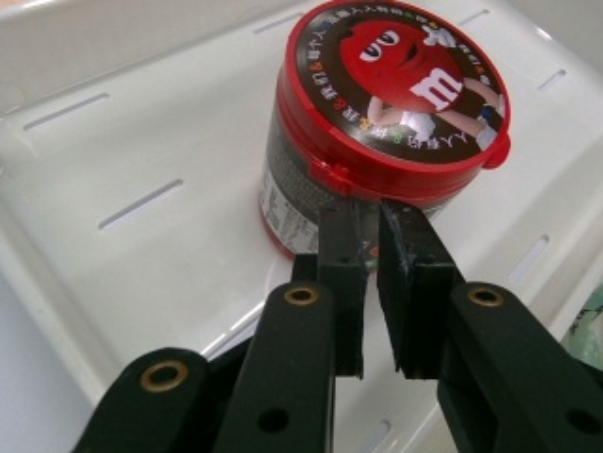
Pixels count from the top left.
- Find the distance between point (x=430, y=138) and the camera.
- Approximately 9.1 centimetres
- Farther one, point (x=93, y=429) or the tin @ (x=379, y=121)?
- The tin @ (x=379, y=121)
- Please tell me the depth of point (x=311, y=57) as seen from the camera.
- Approximately 9.8 centimetres
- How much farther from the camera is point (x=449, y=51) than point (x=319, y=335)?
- Approximately 4.4 centimetres
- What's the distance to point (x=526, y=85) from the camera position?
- Approximately 23.2 centimetres
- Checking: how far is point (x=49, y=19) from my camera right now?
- Approximately 15.7 centimetres
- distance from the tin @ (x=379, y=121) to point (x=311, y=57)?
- Approximately 2.4 centimetres
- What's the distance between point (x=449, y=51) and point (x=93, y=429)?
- Approximately 11.1 centimetres
